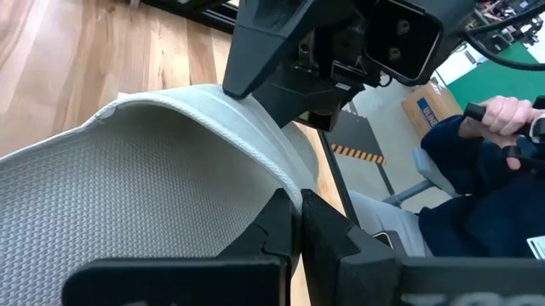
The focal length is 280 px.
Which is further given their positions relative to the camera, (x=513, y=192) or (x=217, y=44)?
(x=513, y=192)

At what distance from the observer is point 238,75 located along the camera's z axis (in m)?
0.116

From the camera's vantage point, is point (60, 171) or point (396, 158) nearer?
point (60, 171)

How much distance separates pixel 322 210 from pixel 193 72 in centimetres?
38.4

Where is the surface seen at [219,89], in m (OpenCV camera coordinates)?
(-0.024, -0.028, 0.118)

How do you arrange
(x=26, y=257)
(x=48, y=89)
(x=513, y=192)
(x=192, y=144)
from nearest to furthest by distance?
(x=26, y=257)
(x=192, y=144)
(x=48, y=89)
(x=513, y=192)

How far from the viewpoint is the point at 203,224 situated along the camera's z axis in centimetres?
14.1

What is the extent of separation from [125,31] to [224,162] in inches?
14.09

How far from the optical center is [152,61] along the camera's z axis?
383 mm

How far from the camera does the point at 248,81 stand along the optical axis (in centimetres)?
11.5

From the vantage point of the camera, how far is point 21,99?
268 millimetres

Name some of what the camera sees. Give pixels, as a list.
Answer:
- slide (274, 182)

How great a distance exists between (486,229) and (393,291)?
0.883 m

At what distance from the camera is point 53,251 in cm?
10.9

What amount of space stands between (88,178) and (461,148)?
856 mm

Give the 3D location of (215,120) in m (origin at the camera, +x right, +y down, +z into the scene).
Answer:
(-0.020, -0.012, 0.093)

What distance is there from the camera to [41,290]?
0.344 feet

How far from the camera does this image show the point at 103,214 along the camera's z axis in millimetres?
121
